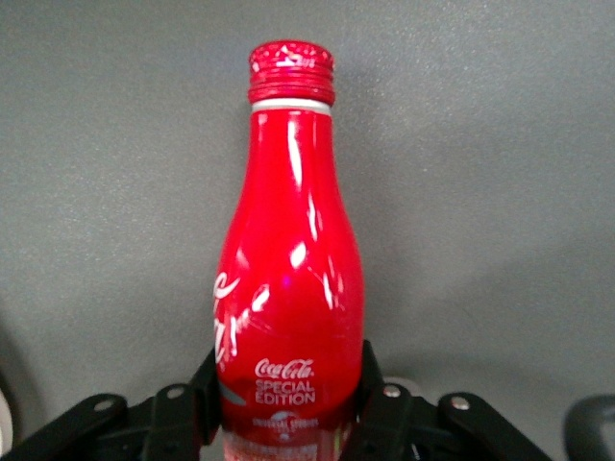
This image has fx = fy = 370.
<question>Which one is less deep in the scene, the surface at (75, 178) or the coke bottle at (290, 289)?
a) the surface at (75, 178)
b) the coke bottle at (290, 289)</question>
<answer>b) the coke bottle at (290, 289)</answer>
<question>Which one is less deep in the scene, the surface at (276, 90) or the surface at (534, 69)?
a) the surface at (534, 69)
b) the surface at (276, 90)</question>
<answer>b) the surface at (276, 90)</answer>
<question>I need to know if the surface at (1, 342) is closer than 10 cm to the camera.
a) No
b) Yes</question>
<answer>a) No</answer>
